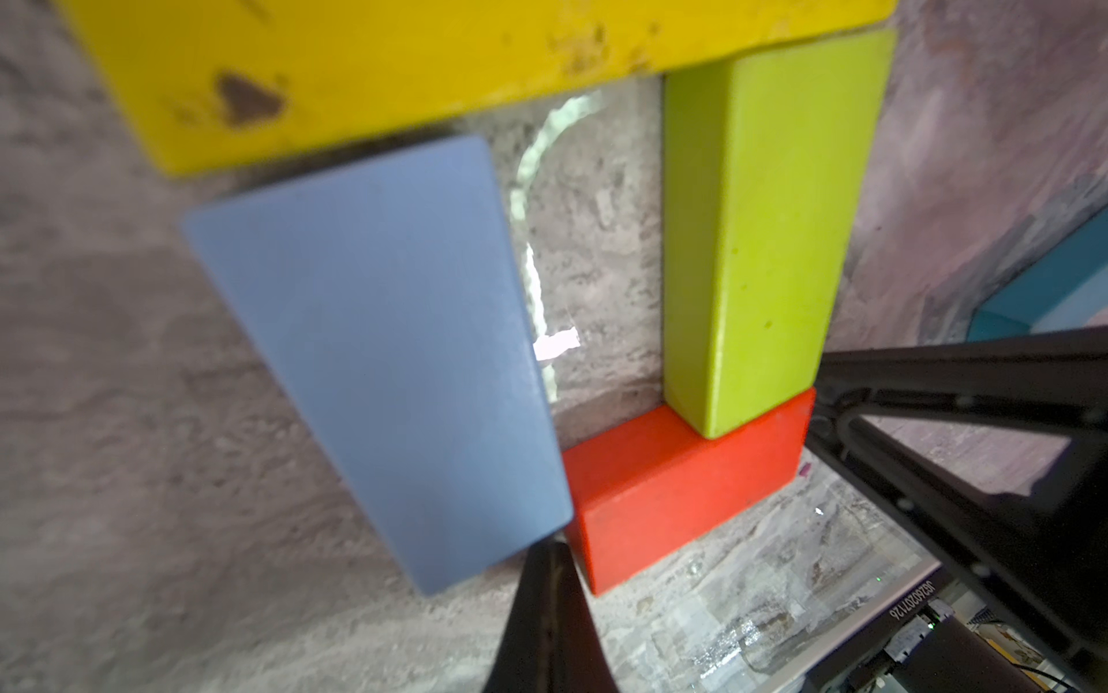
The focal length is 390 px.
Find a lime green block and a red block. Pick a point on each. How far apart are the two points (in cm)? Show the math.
Lime green block: pixel (771, 116), depth ≈ 5.2 cm
Red block: pixel (659, 484), depth ≈ 7.7 cm
Gap in the image plane ≈ 5.5 cm
Depth gap = 7.7 - 5.2 = 2.5 cm
Total distance = √(gap in the image plane² + depth gap²) = √(5.5² + 2.5²) = 6.0 cm
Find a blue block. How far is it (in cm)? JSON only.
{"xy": [359, 263], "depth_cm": 3.9}
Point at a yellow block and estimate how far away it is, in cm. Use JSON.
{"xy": [236, 80], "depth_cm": 3.1}
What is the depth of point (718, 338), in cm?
6.6
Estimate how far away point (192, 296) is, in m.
0.05
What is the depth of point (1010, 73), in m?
0.09
